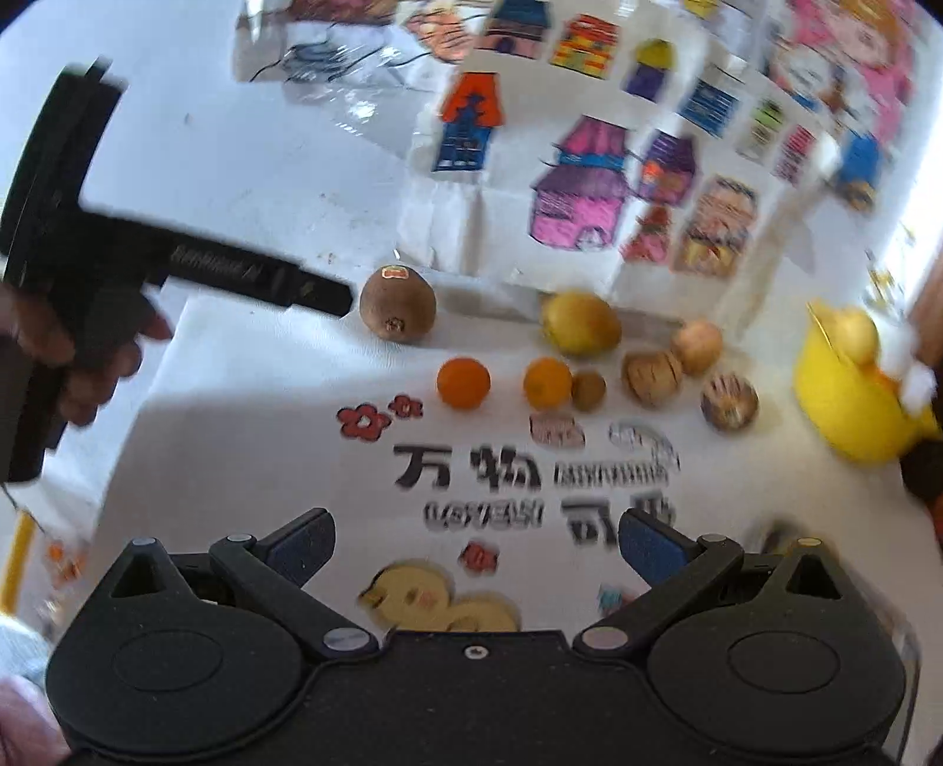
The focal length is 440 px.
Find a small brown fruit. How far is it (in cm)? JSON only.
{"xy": [588, 390], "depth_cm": 29.8}
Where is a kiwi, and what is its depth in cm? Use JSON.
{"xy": [398, 304], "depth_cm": 28.9}
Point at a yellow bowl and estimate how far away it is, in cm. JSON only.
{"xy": [849, 401], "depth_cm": 30.6}
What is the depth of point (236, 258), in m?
0.143
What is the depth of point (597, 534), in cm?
23.2
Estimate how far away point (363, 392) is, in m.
0.273
